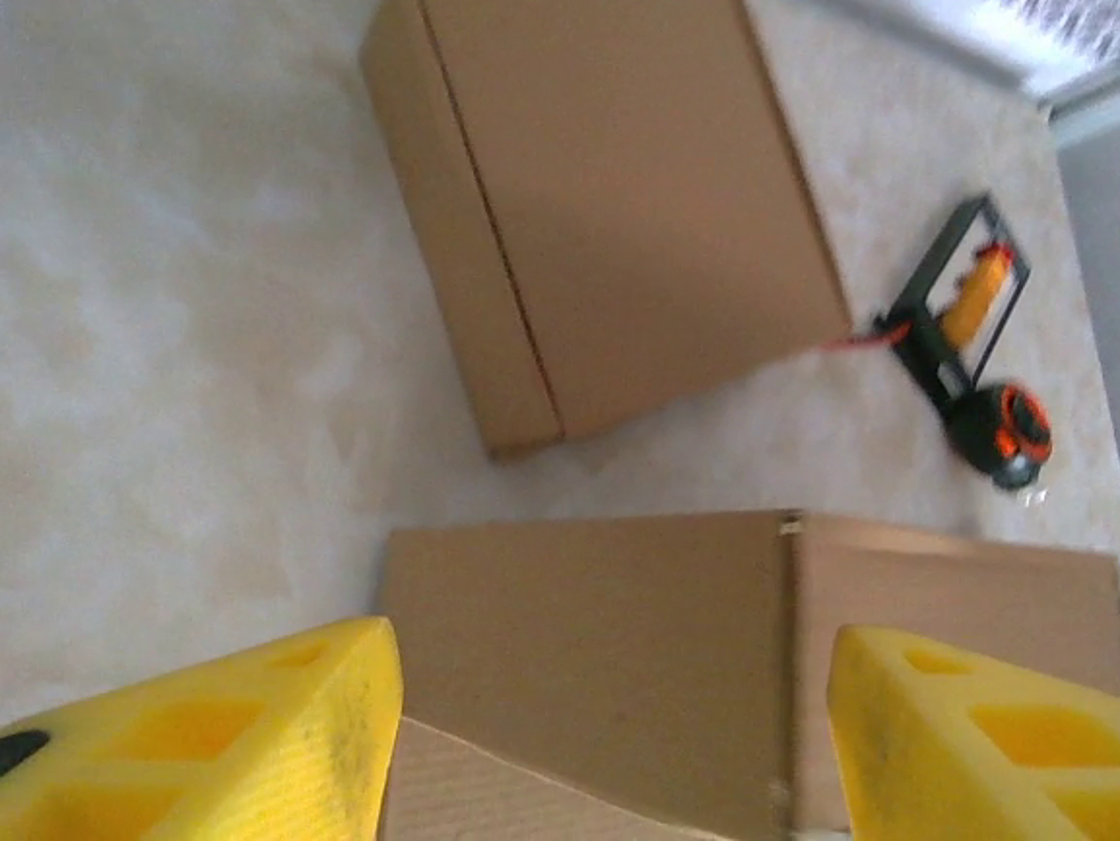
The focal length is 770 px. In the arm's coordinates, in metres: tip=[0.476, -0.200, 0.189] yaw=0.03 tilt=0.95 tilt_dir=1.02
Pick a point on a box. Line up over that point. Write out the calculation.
Box: pixel (596, 166)
Where the gripper would land: (263, 628)
Offset right in the picture ≈ 0.073 m
Offset up in the picture ≈ 0.150 m
Picture right, in the arm's axes = (cos(yaw), sin(yaw)) = (cos(0.03), sin(0.03)) = (1.000, 0.030)
Picture up, in the arm's axes = (-sin(yaw), cos(yaw)) = (-0.030, 1.000)
Move = offset right × picture right + offset up × picture up = 0.073 × (1.000, 0.030) + 0.150 × (-0.030, 1.000) = (0.068, 0.152) m
Target = tip + move = (0.476, -0.200) + (0.068, 0.152) = (0.544, -0.048) m
Length of the move = √(0.068² + 0.152²) = 0.167 m
Lined up before the move (within 0.02 m)? 0.167 ≥ 0.02, so no
